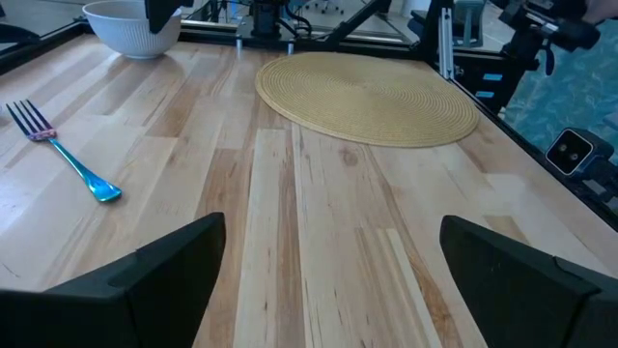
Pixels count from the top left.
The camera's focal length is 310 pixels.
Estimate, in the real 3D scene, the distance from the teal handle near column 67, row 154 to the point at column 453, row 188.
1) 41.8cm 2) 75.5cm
1) 41.8cm
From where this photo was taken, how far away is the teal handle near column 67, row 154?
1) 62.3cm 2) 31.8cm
2) 31.8cm
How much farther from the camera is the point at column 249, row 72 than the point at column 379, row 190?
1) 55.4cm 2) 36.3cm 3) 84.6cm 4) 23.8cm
4) 23.8cm
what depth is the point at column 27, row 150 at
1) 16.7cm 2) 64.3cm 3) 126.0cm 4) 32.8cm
4) 32.8cm
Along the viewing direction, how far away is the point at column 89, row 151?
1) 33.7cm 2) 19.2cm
1) 33.7cm
